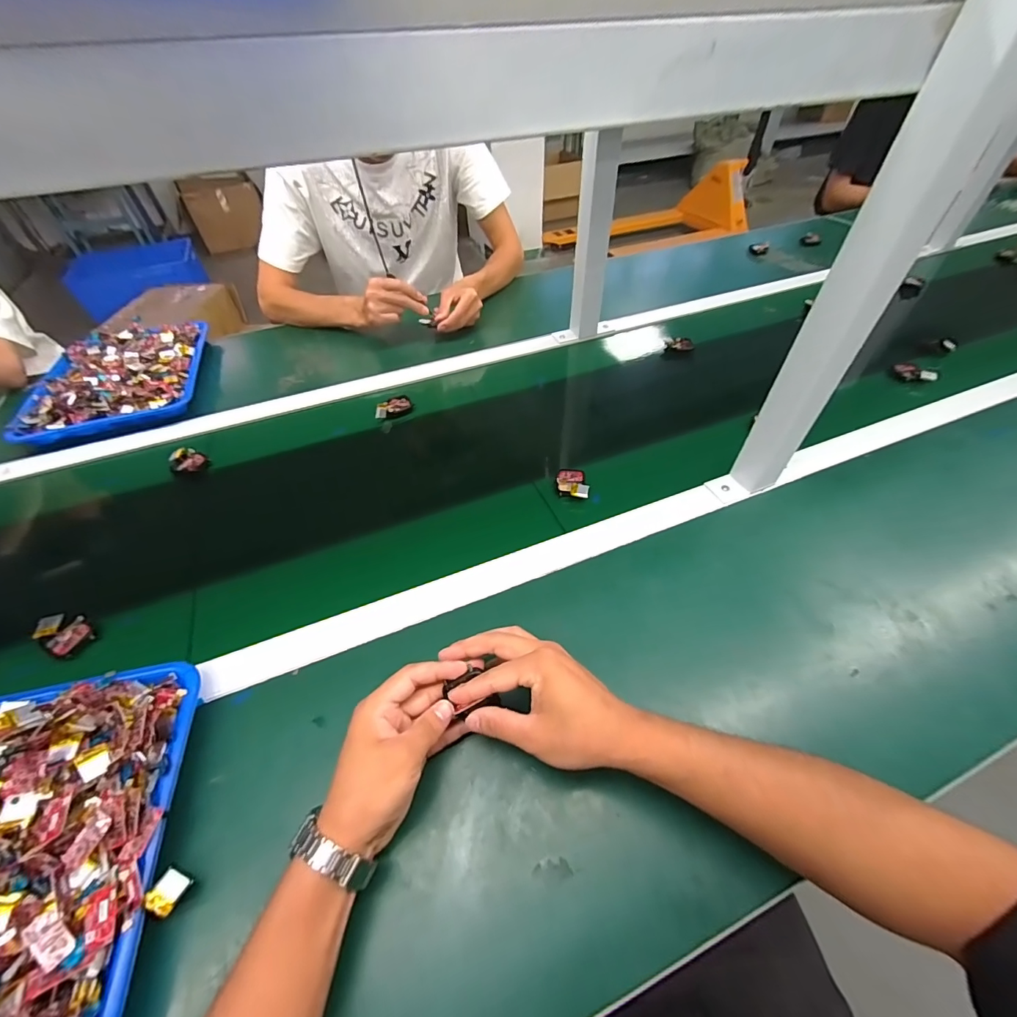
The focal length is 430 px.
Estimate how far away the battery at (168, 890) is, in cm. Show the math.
Edge pixels: (182, 871), (150, 914)
Actual size ≈ 3.6 cm
Apparent size = √((182 - 150)² + (914 - 871)²) = 54 px
Depth = focal length × actual size / apparent size = 430 × 3.6 / 54 = 28.7 cm
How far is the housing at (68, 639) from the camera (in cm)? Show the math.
Edge pixels: (32, 636), (97, 636)
Actual size ≈ 6.5 cm
Apparent size = 97 - 32 = 65 px
Depth = focal length × actual size / apparent size = 430 × 6.5 / 65 = 43.0 cm
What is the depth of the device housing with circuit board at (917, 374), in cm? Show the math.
Edge pixels: (891, 372), (938, 372)
Actual size ≈ 7.4 cm
Apparent size = 938 - 891 = 47 px
Depth = focal length × actual size / apparent size = 430 × 7.4 / 47 = 67.7 cm
